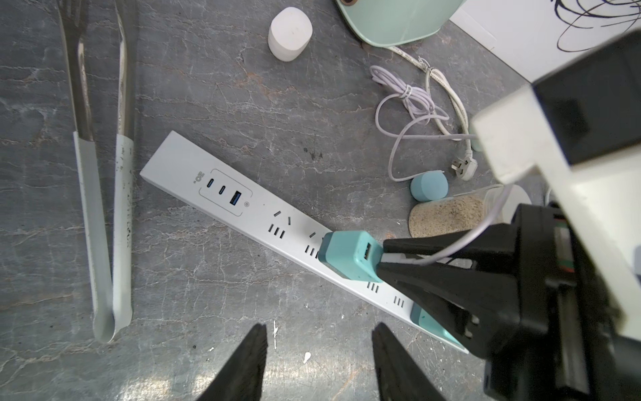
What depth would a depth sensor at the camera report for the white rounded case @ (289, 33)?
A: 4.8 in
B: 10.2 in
B
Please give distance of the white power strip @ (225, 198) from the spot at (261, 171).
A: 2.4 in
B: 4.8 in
A
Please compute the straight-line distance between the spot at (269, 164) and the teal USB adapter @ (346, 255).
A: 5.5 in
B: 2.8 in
A
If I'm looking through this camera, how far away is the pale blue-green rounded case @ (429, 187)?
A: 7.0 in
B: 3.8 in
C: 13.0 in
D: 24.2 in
C
